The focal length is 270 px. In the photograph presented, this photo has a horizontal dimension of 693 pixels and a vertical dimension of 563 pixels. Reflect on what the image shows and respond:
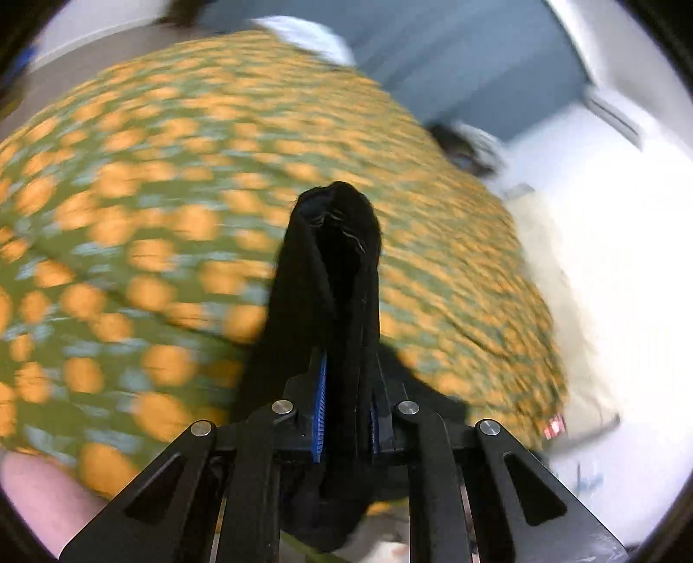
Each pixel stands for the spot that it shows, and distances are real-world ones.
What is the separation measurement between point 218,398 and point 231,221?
0.649ft

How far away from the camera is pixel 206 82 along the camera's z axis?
1.156ft

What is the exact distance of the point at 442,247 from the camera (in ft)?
2.497

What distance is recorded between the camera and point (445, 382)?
466mm

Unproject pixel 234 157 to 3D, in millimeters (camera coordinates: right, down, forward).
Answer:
(-157, -186, 332)

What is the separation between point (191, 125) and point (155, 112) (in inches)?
2.63

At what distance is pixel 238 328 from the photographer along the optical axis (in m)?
0.246

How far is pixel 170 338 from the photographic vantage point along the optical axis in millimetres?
195

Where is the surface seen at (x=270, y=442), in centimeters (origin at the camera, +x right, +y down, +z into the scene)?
(-1.9, 4.1, 6.0)

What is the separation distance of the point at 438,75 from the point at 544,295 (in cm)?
179.3

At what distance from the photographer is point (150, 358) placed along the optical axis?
17.5 cm

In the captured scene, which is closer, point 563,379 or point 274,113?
point 274,113

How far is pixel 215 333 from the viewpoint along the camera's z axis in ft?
0.748

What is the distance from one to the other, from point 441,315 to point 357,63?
6.950 ft

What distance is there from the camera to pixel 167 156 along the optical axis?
0.256 m

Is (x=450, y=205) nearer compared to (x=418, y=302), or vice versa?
(x=418, y=302)

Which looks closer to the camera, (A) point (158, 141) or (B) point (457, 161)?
(A) point (158, 141)
